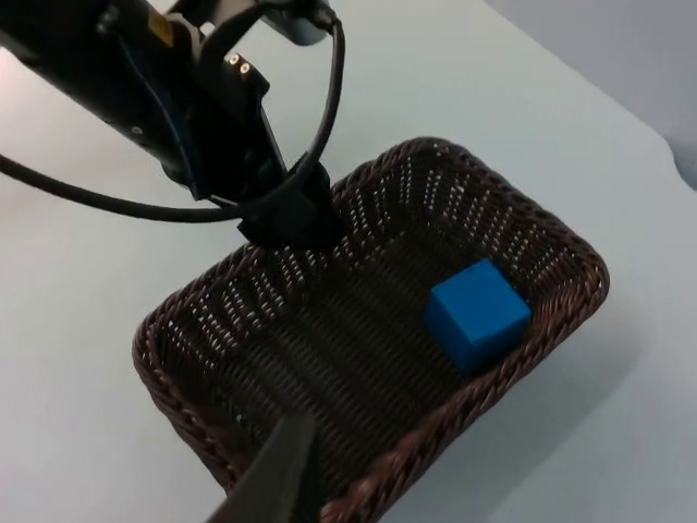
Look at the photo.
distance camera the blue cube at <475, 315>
17.5 in

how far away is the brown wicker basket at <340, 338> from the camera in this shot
19.4 in

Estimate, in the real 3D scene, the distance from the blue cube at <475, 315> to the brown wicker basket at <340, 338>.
4.2 in

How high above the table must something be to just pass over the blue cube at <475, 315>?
2.6 in

